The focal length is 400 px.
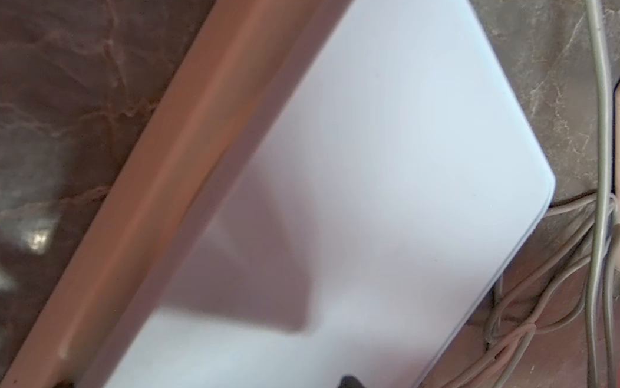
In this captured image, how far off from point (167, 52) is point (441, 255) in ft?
0.331

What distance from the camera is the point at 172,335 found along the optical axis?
0.279ft

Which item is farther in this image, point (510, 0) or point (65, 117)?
point (510, 0)

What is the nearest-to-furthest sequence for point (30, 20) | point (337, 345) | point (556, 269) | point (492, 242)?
1. point (30, 20)
2. point (337, 345)
3. point (492, 242)
4. point (556, 269)

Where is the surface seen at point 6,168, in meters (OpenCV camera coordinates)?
(-0.066, -0.005, 0.074)

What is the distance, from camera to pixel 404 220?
0.118 meters

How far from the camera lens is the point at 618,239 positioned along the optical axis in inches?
14.52

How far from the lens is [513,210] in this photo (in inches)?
6.16

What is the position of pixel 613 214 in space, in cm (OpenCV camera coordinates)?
(21.1, 1.2, 35.8)

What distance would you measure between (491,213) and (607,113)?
3.39 inches

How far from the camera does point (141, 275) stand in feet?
0.272

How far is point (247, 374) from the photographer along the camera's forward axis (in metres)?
0.106

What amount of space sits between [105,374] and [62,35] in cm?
6.9

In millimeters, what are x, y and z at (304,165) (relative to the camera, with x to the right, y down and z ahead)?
(-2, -6, 87)

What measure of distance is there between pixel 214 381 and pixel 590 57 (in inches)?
8.94

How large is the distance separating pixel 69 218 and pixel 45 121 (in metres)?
0.024

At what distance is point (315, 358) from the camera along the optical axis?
0.121 meters

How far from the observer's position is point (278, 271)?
0.314 feet

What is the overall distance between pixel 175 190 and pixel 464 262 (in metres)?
0.106

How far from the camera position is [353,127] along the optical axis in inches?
3.59

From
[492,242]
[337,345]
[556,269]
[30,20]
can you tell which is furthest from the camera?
[556,269]

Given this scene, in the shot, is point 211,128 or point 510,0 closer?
point 211,128

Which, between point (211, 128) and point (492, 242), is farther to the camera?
point (492, 242)
